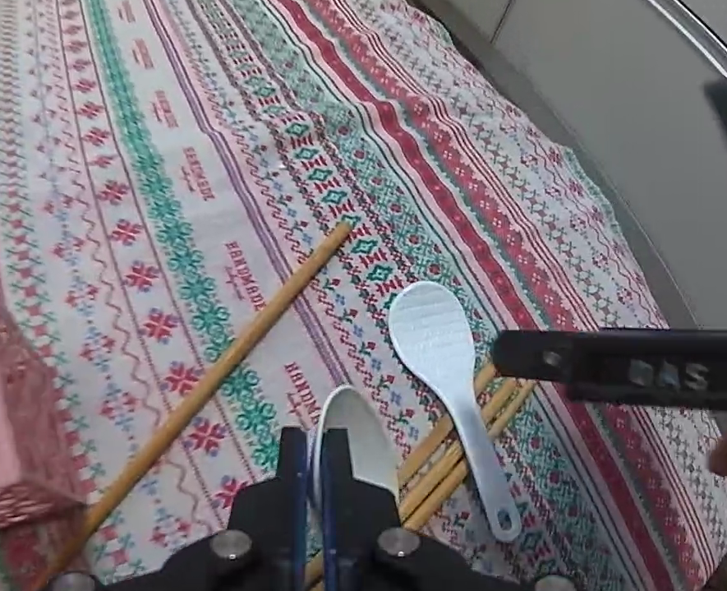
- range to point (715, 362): 13.9 centimeters
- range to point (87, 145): 27.9 centimeters
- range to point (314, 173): 31.2 centimeters
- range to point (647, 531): 26.7 centimeters
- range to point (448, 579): 6.6 centimeters
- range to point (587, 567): 24.2 centimeters
